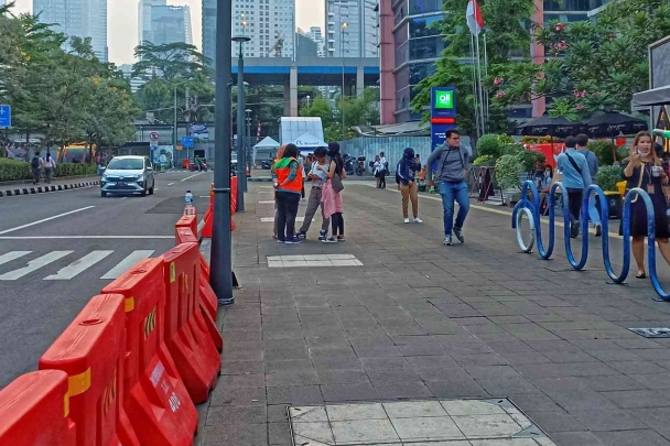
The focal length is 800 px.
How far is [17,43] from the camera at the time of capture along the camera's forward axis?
119ft

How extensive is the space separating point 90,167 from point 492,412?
57382 millimetres

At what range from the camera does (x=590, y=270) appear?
10.1m

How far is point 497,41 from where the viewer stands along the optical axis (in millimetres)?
33855

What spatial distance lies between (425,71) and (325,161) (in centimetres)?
5324

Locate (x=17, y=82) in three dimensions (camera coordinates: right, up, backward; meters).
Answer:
(-14.56, 6.46, -36.26)

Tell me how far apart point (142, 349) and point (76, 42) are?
238 feet

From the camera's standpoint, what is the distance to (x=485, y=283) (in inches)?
361

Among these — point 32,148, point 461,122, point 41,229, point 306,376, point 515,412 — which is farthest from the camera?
point 32,148

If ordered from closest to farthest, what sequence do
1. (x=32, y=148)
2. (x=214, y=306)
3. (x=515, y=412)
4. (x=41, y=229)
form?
(x=515, y=412) → (x=214, y=306) → (x=41, y=229) → (x=32, y=148)

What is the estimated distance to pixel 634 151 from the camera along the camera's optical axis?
29.7ft

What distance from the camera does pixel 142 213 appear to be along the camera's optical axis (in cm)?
2164

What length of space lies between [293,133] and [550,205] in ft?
125

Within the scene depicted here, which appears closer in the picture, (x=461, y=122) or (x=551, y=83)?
(x=551, y=83)

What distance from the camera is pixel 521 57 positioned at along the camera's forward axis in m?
48.6

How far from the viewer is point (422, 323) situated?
23.2 feet

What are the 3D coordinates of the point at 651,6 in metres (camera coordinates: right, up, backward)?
(8.13, 5.57, -20.33)

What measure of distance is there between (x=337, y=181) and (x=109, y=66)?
60.7 m

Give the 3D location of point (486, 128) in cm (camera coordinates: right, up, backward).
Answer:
(617, 386, -3235)

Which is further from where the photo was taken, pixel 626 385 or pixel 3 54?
pixel 3 54

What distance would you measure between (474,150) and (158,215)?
18844 millimetres

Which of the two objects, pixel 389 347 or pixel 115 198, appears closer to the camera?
pixel 389 347

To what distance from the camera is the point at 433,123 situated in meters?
26.8
